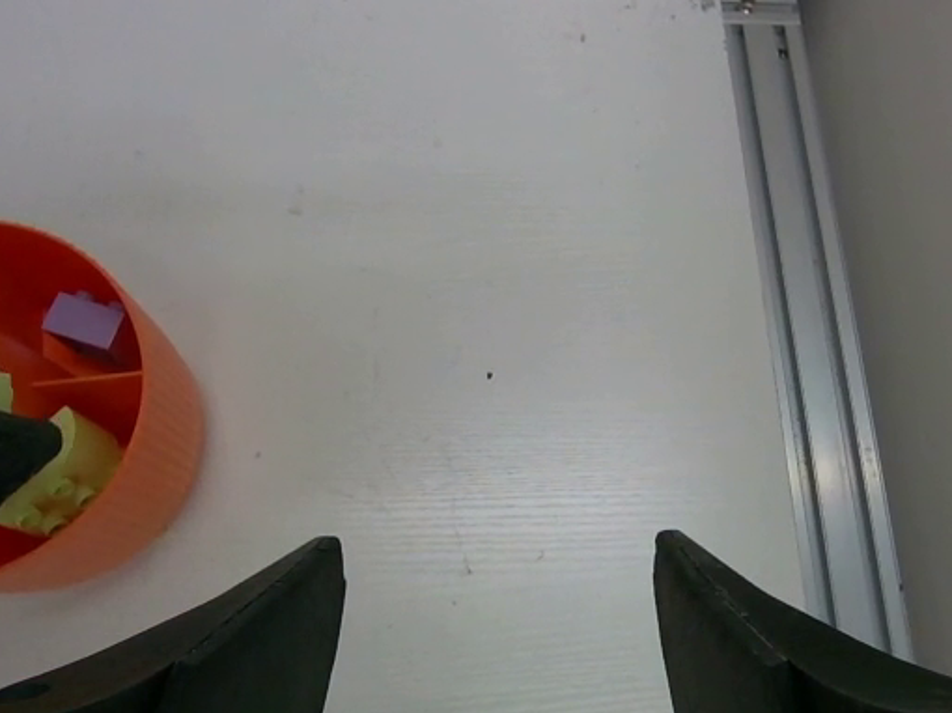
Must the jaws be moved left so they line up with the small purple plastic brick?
Yep
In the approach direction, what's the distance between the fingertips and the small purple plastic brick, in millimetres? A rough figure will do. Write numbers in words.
One hundred seventy-five millimetres
